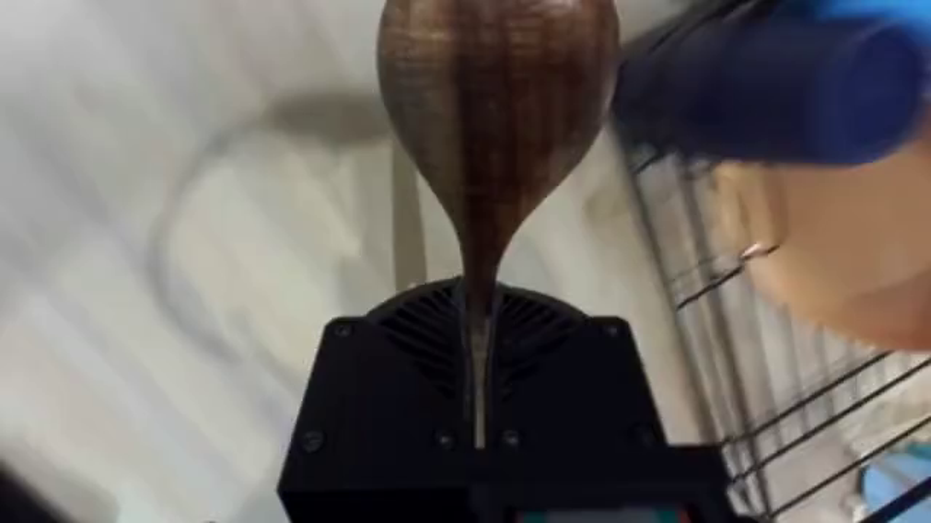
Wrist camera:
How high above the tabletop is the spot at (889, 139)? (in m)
0.166 m
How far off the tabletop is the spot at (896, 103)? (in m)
0.166 m
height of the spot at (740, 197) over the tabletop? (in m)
0.029 m
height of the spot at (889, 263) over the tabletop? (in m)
0.106 m
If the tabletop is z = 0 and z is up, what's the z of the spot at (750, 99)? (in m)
0.139 m
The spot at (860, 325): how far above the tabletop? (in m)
0.090 m
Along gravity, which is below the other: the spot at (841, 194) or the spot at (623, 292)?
the spot at (623, 292)
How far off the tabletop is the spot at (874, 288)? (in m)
0.097 m
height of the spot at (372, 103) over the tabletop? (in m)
0.000 m
